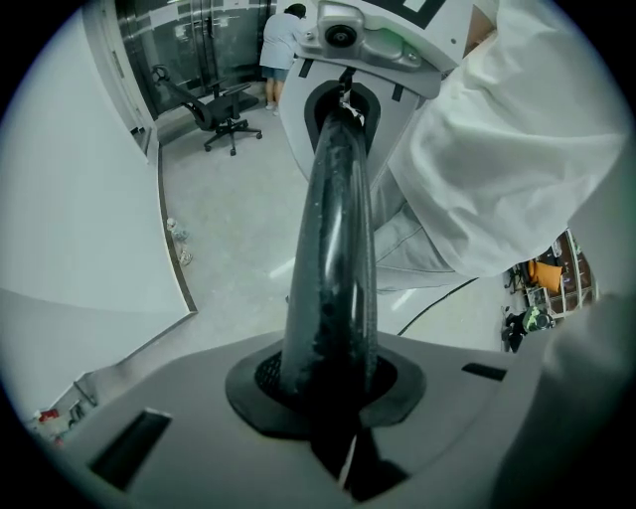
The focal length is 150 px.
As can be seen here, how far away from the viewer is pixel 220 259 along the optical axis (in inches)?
36.91

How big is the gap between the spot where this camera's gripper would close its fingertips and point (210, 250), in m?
1.157

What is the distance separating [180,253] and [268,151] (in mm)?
1241

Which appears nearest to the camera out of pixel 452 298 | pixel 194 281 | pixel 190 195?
pixel 194 281

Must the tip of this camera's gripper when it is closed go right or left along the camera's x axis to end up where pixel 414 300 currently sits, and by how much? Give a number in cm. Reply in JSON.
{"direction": "right", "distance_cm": 78.4}

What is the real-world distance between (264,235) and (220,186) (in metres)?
0.654

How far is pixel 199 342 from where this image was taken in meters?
0.737

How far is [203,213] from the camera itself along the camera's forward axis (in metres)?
1.008

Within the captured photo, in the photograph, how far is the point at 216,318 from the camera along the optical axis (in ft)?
2.685

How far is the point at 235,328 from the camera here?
0.827 metres

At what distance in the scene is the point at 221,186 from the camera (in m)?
1.110

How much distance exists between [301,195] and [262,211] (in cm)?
34.9

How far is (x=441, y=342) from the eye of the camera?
104.7 centimetres

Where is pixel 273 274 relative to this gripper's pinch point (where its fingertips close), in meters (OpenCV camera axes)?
(-0.322, 0.099, 0.872)

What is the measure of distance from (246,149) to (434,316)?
2466 millimetres

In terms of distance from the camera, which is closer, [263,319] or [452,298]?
[263,319]

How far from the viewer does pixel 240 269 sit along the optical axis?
950 millimetres

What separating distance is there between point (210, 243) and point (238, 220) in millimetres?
269

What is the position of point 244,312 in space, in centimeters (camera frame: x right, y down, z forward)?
(-48.7, 39.0, 87.3)

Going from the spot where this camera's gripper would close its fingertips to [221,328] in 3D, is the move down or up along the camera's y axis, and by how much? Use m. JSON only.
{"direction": "down", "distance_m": 0.440}

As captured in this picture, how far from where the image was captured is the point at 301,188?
1.239 meters

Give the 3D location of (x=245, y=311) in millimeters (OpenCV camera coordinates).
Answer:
(-480, 384, 876)

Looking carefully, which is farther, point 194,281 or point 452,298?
point 452,298

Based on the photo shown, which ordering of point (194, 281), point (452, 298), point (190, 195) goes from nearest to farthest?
point (194, 281), point (190, 195), point (452, 298)

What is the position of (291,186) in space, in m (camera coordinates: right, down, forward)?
(-0.249, -0.573, 1.229)

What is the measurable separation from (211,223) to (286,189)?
67.1 centimetres
